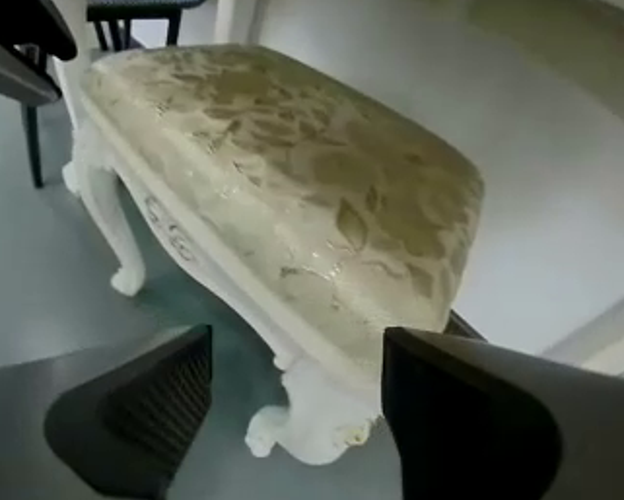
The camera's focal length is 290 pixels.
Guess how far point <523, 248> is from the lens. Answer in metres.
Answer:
0.406 m from the camera.
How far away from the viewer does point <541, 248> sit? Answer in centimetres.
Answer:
Approximately 38.9 cm.
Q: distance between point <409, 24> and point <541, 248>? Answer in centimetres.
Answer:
Around 41.4 cm.
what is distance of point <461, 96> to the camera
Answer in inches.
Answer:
About 15.2 in.
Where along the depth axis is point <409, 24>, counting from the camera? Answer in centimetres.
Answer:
Depth: 37.8 cm.
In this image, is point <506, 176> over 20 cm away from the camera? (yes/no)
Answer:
yes
